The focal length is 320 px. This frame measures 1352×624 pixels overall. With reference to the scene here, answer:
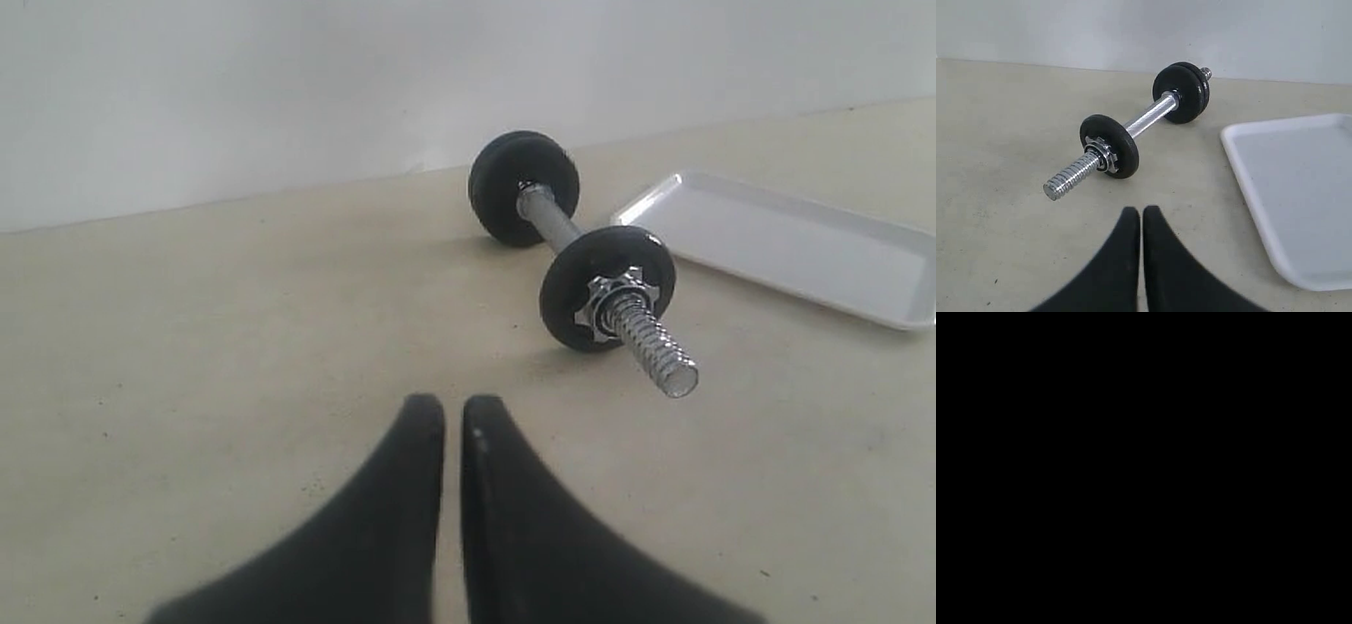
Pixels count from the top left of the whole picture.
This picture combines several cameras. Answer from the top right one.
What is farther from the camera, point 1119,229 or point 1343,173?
point 1343,173

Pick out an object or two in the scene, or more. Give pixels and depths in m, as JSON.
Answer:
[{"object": "black plate", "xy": [1201, 94], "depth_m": 0.473}]

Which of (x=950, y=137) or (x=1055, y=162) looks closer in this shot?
(x=1055, y=162)

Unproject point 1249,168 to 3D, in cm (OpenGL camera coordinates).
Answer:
(14.0, -3.6, -42.3)

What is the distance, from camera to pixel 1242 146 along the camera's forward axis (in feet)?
1.519

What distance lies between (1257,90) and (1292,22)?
0.415 feet

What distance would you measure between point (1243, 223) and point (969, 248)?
30.8 centimetres

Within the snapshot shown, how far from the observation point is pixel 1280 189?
38.8 cm

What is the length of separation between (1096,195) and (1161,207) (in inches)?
3.43

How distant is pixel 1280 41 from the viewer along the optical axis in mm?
571

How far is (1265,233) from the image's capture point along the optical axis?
0.334 m

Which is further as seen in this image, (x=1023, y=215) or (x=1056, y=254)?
(x=1023, y=215)

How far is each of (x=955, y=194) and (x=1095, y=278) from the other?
45.3 centimetres

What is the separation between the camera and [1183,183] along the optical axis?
1.362ft

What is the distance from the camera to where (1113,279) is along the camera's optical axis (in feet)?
0.233

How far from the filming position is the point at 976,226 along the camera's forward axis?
0.391 m

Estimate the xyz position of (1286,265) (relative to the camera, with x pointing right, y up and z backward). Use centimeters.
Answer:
(13.4, -11.5, -30.1)

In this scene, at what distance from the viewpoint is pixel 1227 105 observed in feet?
1.875
